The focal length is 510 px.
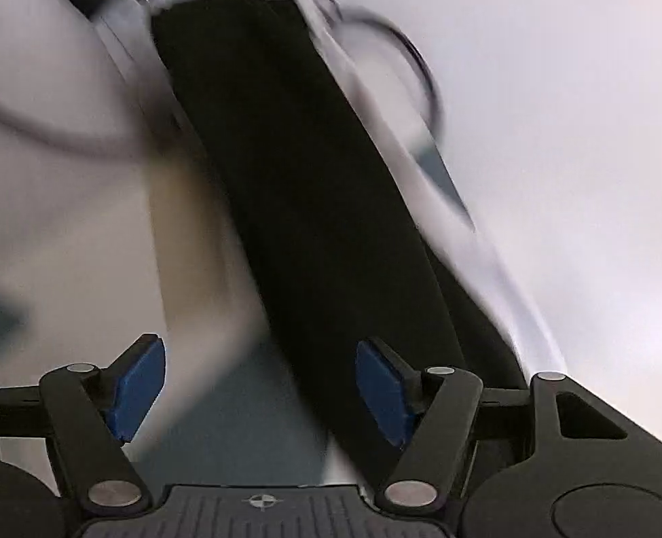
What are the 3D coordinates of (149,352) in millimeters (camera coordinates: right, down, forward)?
(-44, 21, 119)

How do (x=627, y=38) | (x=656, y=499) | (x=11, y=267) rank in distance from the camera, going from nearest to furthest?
(x=656, y=499) → (x=11, y=267) → (x=627, y=38)

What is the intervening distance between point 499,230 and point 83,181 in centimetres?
42.9

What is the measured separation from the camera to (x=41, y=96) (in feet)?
0.601

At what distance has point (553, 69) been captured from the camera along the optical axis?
406 mm

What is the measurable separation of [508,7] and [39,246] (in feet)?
1.332

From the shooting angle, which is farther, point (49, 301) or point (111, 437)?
point (49, 301)

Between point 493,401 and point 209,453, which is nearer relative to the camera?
point 493,401

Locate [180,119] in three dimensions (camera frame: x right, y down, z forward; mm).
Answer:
(-78, -79, 252)

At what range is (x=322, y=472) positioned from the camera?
249 millimetres

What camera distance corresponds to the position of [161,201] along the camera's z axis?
22.4 centimetres

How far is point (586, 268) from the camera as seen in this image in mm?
500

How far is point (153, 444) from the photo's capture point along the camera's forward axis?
18.6 centimetres

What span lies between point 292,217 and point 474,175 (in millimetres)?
303

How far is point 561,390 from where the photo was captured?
0.094 metres

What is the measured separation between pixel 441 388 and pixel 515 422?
0.017 m

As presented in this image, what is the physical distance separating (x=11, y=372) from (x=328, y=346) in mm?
147

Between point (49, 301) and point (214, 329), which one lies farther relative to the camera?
point (214, 329)

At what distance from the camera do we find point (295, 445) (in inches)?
9.43

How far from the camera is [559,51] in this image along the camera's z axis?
1.292 feet

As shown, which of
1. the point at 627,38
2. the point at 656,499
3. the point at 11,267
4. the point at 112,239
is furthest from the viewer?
the point at 627,38

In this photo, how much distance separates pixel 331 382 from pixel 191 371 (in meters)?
0.073

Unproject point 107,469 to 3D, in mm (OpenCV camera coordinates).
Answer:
(-31, 30, 64)
